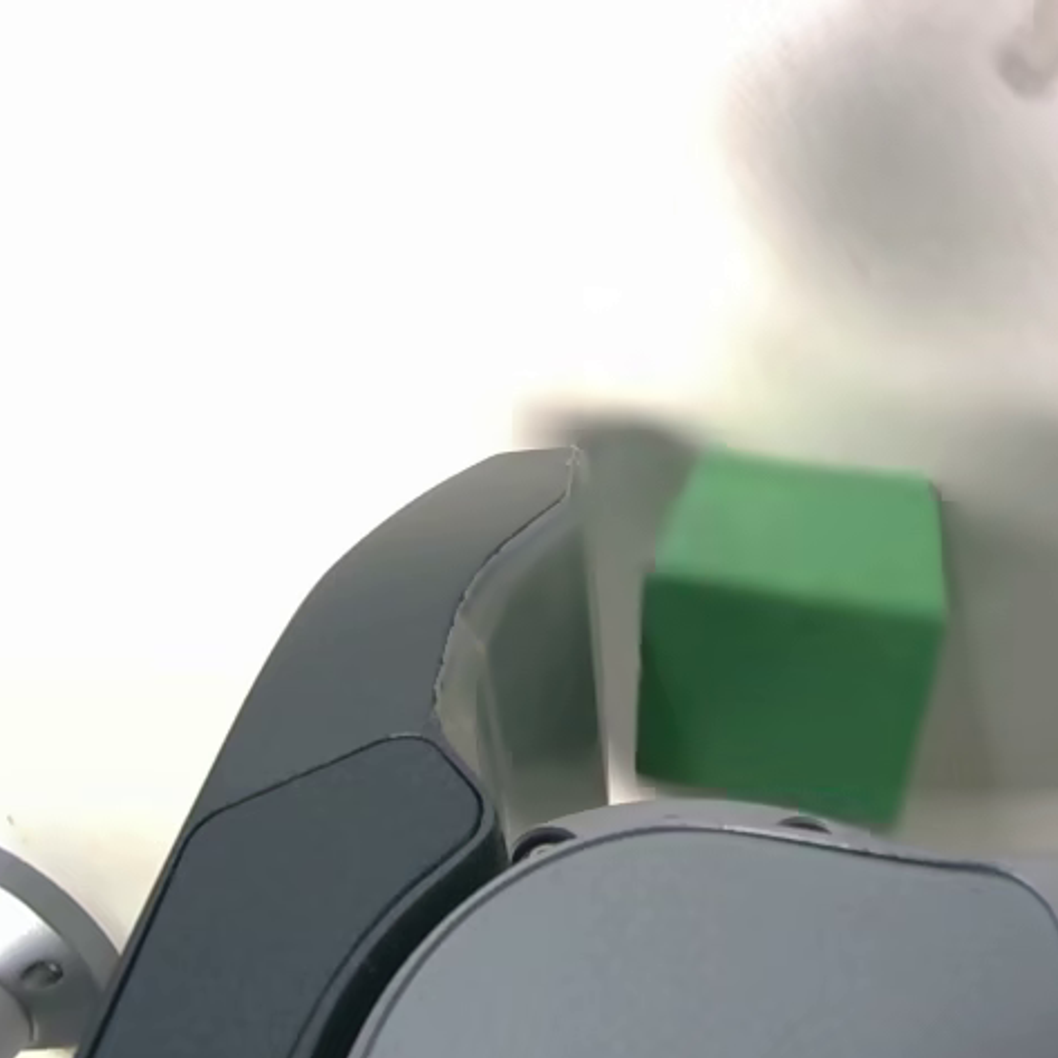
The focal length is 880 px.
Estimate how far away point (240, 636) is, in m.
0.21
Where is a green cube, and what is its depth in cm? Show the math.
Location: (795, 591)
Edges: (643, 618), (936, 655)
Apparent size = √((936 − 643)² + (655 − 618)²) = 295 px
Real size ≈ 3.7 cm
Distance = focal length × real size / apparent size = 880 × 3.7 / 295 = 11.0 cm
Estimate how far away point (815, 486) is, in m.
0.14
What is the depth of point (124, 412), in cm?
18.6
